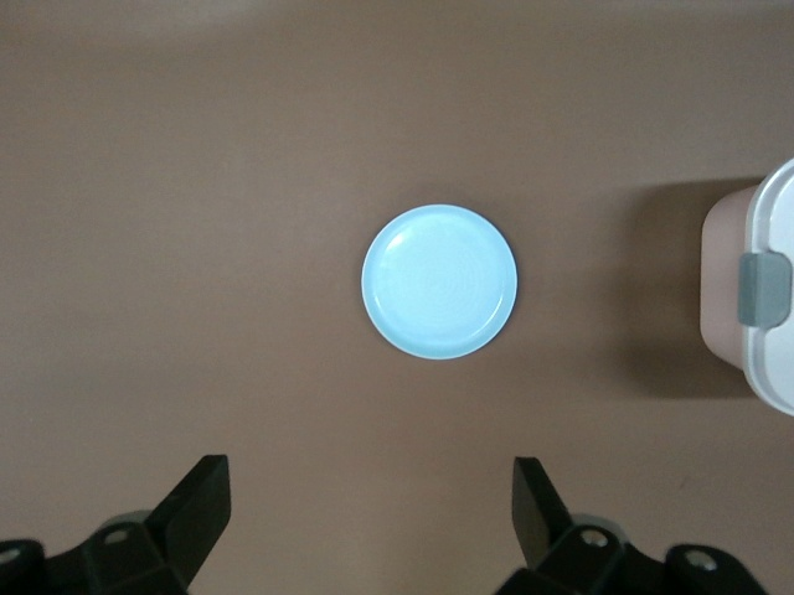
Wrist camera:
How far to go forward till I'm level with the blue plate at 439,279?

About 431 mm

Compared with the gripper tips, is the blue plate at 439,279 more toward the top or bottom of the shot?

Top

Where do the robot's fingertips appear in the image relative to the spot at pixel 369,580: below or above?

Above

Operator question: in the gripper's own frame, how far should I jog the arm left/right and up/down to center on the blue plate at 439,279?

57 mm right, then 53 mm up

